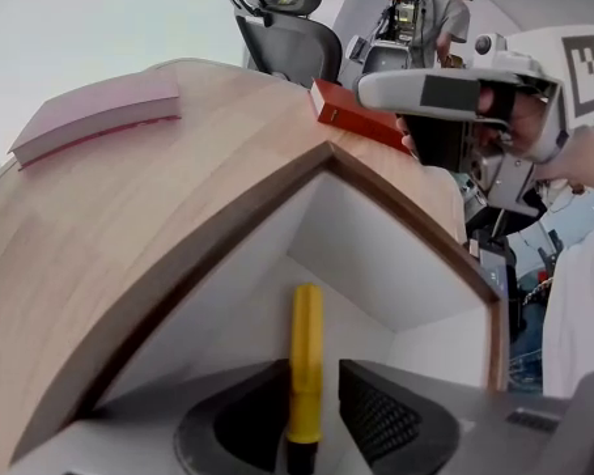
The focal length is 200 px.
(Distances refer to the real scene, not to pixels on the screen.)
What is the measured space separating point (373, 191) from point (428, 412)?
0.086m

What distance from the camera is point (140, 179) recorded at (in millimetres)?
164

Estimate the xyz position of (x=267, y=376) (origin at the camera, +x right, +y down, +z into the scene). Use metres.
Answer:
(-0.014, 0.060, 0.073)

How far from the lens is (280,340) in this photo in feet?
0.385

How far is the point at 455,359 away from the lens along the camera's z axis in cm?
7.4

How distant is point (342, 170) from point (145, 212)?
160 mm

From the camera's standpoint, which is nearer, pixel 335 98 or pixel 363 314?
pixel 363 314

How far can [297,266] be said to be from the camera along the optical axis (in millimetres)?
150

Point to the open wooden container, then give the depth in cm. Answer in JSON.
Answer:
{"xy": [223, 245], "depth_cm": 5.1}

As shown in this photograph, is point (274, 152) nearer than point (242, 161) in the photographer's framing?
No

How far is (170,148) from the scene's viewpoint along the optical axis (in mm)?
197

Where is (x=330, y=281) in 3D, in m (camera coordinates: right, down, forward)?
(0.025, 0.033, 0.144)

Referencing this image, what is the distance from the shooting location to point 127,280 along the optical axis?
0.116 m

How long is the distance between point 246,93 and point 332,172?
1.149 ft

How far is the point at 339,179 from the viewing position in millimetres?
88

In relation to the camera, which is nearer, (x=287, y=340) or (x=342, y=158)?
(x=342, y=158)

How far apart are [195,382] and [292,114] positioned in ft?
1.222

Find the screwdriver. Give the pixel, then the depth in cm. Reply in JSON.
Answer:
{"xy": [306, 363], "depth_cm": 9.0}

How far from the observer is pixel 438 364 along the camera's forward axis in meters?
0.082
